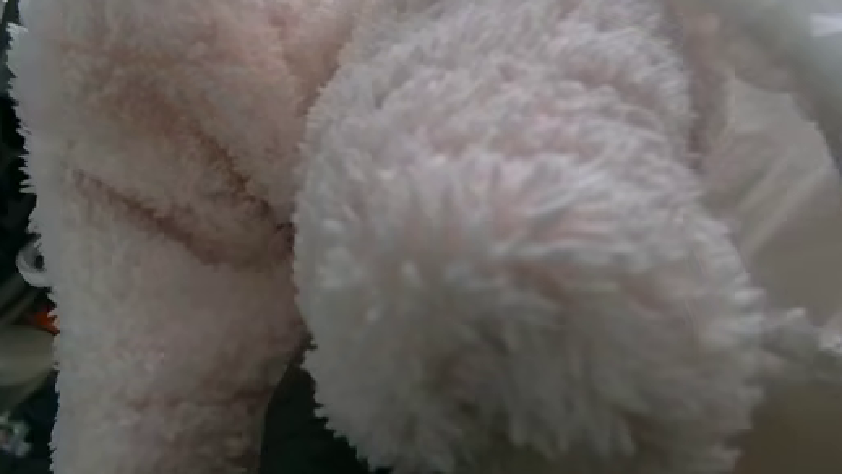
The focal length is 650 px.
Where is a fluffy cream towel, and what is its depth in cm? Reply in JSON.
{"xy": [531, 312], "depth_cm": 5.3}
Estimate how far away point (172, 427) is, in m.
0.074
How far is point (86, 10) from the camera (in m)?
0.074
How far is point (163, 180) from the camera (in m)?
0.079
